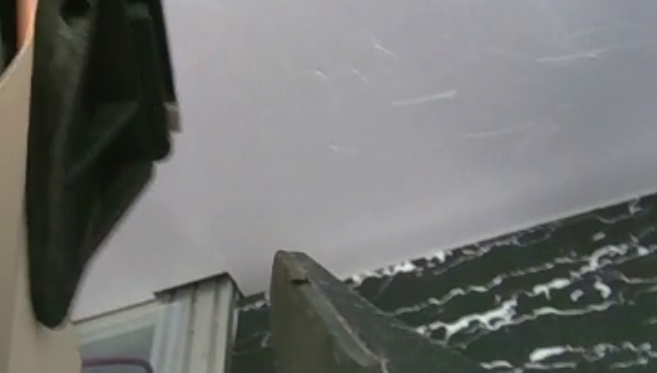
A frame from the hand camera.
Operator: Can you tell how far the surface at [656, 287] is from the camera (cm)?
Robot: 70.0 centimeters
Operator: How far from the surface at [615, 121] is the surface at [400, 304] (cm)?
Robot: 25.6 centimeters
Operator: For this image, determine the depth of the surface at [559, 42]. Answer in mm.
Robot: 739 millimeters
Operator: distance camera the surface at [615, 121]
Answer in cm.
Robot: 79.0 centimeters
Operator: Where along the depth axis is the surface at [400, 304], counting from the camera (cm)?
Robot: 78.0 centimeters
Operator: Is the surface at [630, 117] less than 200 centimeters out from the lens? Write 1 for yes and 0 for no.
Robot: 1
